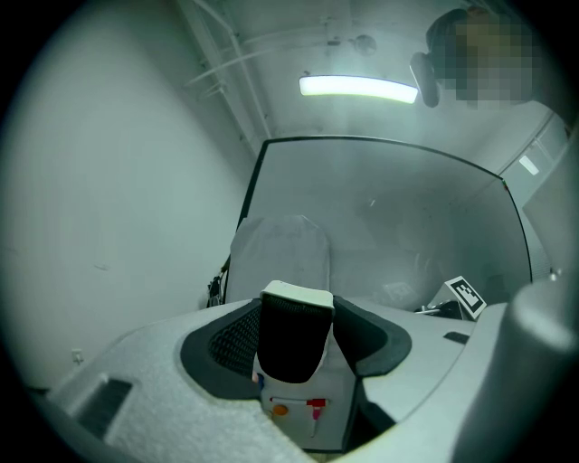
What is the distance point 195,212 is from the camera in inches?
53.68

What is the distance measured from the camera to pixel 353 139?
1.215 ft

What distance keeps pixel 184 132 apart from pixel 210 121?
523 mm

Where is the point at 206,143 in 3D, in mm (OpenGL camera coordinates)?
(-1119, 1154, -1433)

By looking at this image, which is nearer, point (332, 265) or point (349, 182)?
point (332, 265)

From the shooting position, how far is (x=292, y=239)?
0.269 metres

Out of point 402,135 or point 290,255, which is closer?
point 290,255

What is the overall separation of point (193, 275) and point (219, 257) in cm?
48.6

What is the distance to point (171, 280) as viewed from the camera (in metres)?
0.974

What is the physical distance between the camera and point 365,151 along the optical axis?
34.5 centimetres

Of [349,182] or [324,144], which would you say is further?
[324,144]

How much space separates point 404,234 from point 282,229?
26.5cm

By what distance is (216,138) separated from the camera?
1591 mm

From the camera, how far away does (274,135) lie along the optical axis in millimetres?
2145

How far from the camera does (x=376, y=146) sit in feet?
1.143

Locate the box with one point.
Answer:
(308, 417)

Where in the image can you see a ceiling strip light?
[358,86]

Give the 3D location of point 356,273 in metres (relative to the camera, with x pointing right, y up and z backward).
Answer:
(0.123, -0.081, -0.241)

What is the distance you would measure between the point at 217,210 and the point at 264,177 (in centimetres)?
165.3
